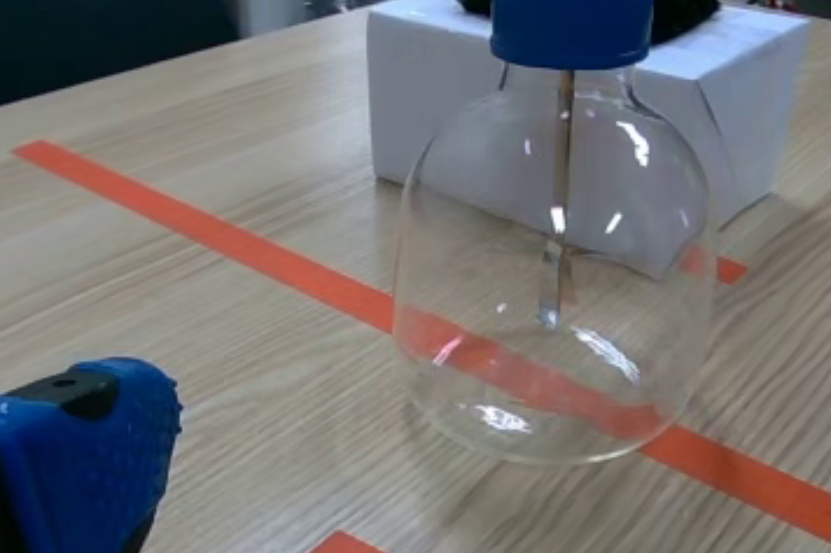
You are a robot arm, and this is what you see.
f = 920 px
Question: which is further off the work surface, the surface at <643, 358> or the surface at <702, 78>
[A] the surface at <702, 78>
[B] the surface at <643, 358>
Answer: [A] the surface at <702, 78>

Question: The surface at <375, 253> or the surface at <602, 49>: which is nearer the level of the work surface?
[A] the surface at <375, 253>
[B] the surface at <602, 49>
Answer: [A] the surface at <375, 253>

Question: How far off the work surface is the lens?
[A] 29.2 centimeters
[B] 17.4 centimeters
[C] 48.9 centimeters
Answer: [B] 17.4 centimeters

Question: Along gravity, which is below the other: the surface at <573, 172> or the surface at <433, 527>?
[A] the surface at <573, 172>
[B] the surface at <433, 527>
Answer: [B] the surface at <433, 527>

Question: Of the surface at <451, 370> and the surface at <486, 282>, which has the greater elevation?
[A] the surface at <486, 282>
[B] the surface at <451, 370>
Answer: [A] the surface at <486, 282>

